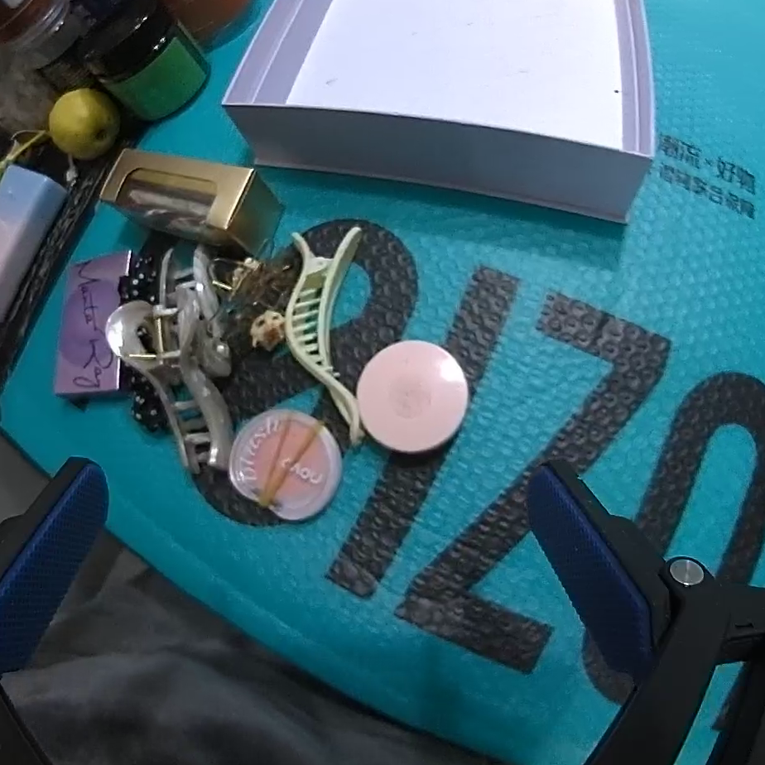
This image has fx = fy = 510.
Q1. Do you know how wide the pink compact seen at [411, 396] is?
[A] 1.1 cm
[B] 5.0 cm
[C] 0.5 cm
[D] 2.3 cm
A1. B

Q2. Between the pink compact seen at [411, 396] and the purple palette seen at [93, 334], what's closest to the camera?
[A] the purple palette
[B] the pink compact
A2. B

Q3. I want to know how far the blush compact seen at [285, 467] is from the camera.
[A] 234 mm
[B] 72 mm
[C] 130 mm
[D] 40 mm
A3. A

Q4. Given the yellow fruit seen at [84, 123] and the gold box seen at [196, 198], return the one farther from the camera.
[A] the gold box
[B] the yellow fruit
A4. B

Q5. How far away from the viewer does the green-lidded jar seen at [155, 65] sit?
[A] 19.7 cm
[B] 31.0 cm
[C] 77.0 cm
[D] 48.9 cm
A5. B

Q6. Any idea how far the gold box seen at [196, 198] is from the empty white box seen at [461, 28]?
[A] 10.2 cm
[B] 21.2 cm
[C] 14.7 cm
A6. B

